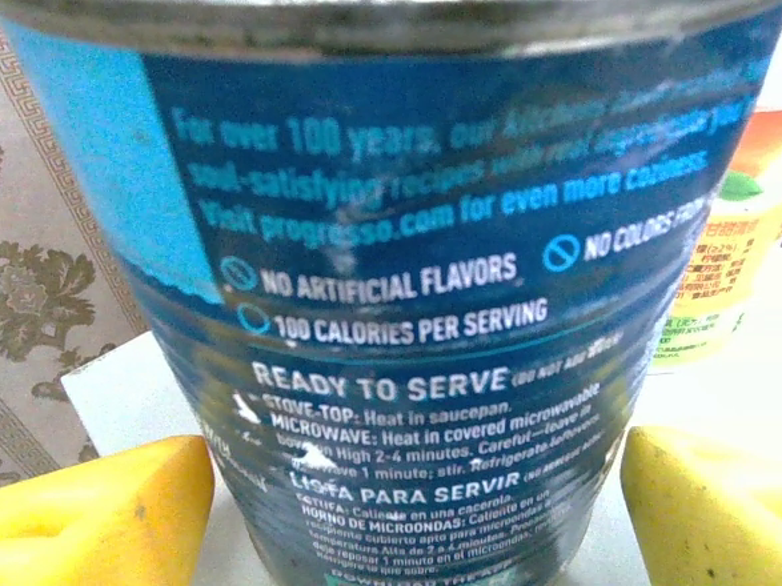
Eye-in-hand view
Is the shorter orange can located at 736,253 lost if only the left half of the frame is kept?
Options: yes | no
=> yes
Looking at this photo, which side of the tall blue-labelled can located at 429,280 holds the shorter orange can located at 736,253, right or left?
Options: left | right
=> right
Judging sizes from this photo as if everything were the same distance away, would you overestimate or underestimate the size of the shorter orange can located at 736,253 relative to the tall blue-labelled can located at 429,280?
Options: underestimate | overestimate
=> underestimate
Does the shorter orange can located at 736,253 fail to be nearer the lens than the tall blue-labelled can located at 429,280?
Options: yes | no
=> yes
